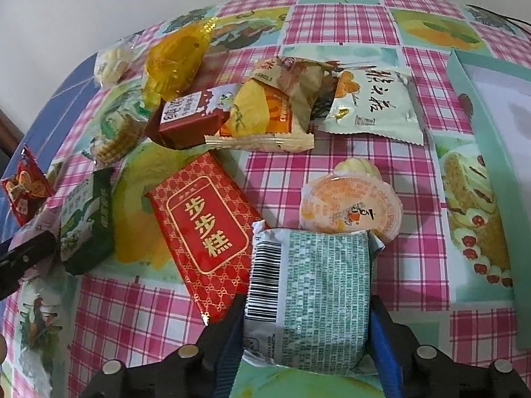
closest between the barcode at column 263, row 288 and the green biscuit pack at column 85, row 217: barcode
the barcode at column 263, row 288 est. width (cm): 1.1
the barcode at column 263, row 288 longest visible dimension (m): 0.031
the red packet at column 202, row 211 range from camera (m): 0.146
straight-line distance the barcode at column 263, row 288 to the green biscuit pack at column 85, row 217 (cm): 14.1
